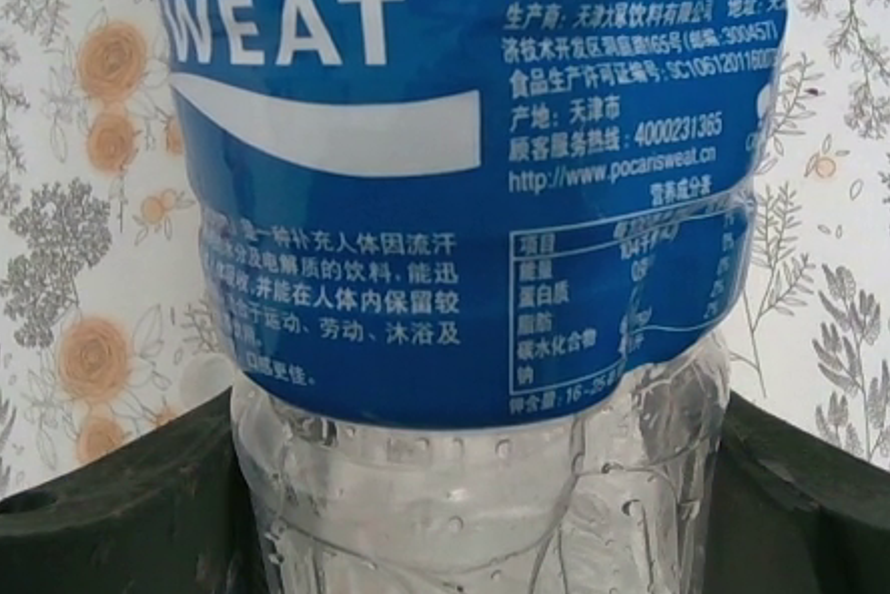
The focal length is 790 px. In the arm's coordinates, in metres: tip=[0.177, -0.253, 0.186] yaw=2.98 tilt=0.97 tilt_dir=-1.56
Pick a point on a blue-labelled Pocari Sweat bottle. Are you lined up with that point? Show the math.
Blue-labelled Pocari Sweat bottle: pixel (460, 137)
Spot straight below the gripper: (598, 338)
Offset right in the image ~ 0.020 m, after correcting for the viewing angle (in raw pixels, the point is left of the landing spot)
Offset up in the image ~ 0.020 m
Image right, in the arm's axes = (cos(yaw), sin(yaw)) = (cos(2.98), sin(2.98)) = (-0.987, 0.161)
Image up, in the arm's axes = (-sin(yaw), cos(yaw)) = (-0.161, -0.987)
Move = offset right * image right + offset up * image up = 0.020 * (-0.987, 0.161) + 0.020 * (-0.161, -0.987) = (-0.023, -0.017) m
Goal = tip + move = (0.177, -0.253) + (-0.023, -0.017) = (0.154, -0.270) m
Distance to move = sqrt((-0.023)**2 + (-0.017)**2) = 0.029 m
Lined up (within 0.02 m)? 0.029 >= 0.02, so no
